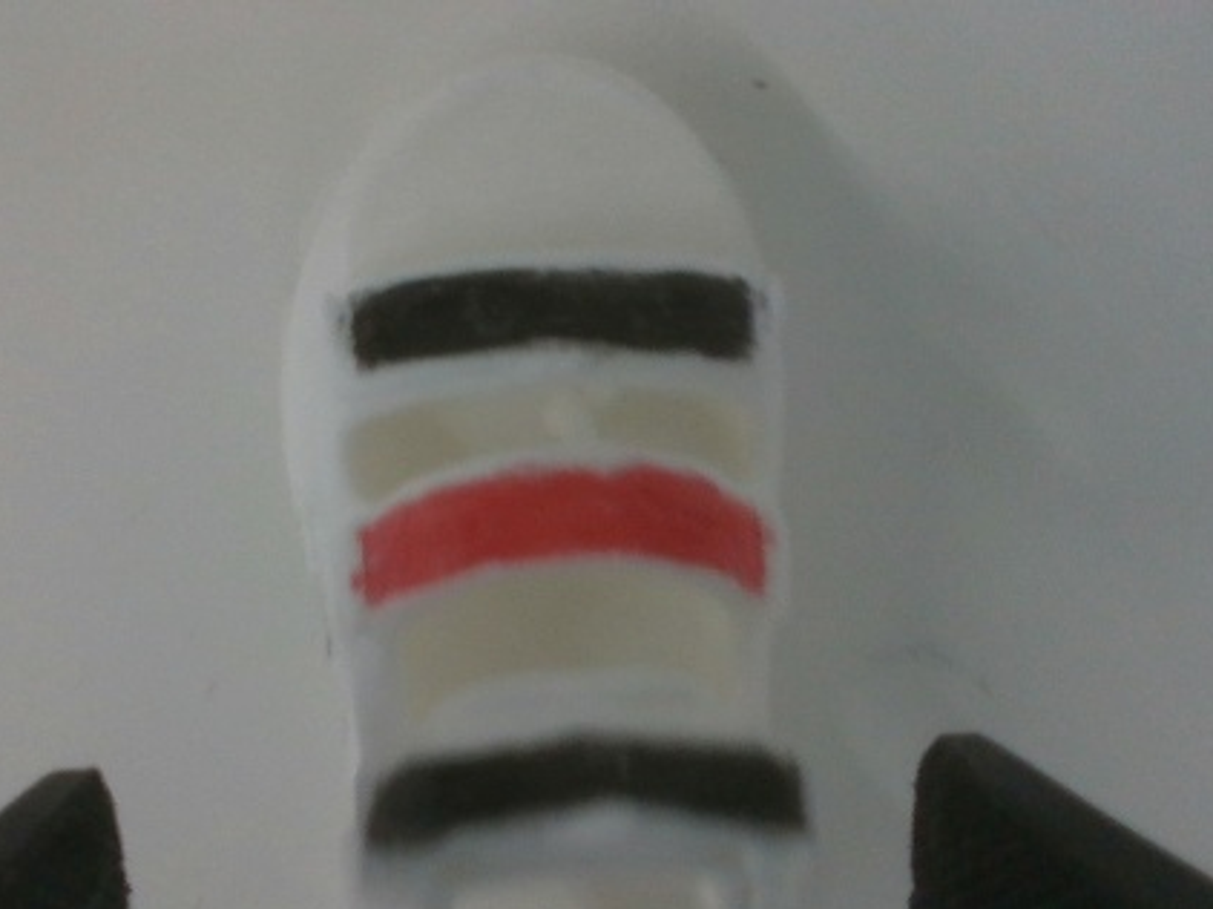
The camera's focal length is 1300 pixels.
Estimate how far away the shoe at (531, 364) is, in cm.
13.9
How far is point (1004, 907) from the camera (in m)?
0.101
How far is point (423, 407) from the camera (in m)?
0.135
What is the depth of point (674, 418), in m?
0.136
